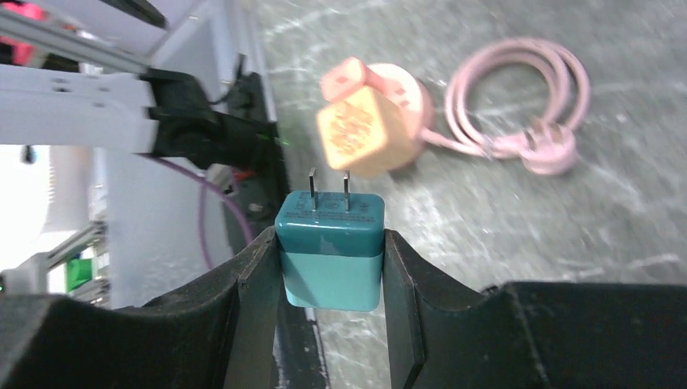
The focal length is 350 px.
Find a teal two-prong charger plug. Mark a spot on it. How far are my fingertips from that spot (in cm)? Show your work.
Where the fingertips would meet: pixel (336, 237), depth: about 14.9 cm
Teal two-prong charger plug: pixel (330, 222), depth: about 12.7 cm
Ahead = object depth - fingertip depth = 12.7 - 14.9 = -2.2 cm
Right of the fingertips: about -0.1 cm
Down from the fingertips: about -0.8 cm
Straight-line distance = sqrt(ahead^2 + right^2 + down^2) = sqrt((-2.2)^2 + (-0.1)^2 + (-0.8)^2) = 2.3 cm
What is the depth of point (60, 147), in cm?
96.8
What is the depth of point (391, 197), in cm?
35.3
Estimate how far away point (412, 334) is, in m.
0.077
